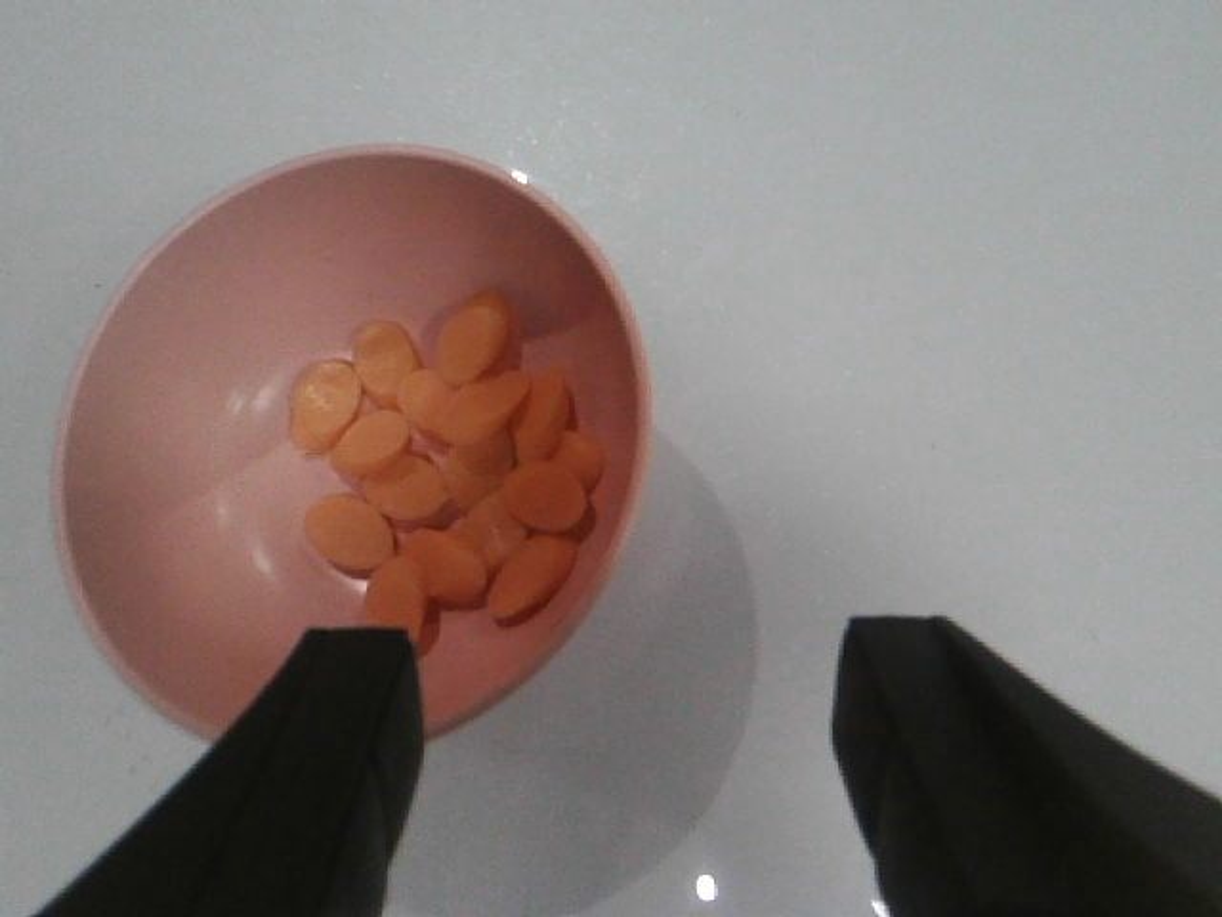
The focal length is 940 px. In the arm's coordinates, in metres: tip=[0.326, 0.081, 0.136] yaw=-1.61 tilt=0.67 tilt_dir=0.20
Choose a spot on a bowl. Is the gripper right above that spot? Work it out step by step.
Bowl: at (184, 486)
Going straight down, the gripper lands at: (717, 702)
Error right in the picture ≈ -0.119 m
Error up in the picture ≈ 0.050 m
Picture right, in the arm's axes = (cos(yaw), sin(yaw)) = (cos(-1.61), sin(-1.61)) = (-0.039, -0.999)
Picture up, in the arm's axes = (-sin(yaw), cos(yaw)) = (0.999, -0.039)
Move = error right × picture right + error up × picture up = -0.119 × (-0.039, -0.999) + 0.050 × (0.999, -0.039) = (0.055, 0.117) m
New position = tip + move = (0.326, 0.081) + (0.055, 0.117) = (0.381, 0.198) m
Distance to move = √(0.055² + 0.117²) = 0.129 m
Lined up (within 0.02 m)? 0.129 ≥ 0.02, so no
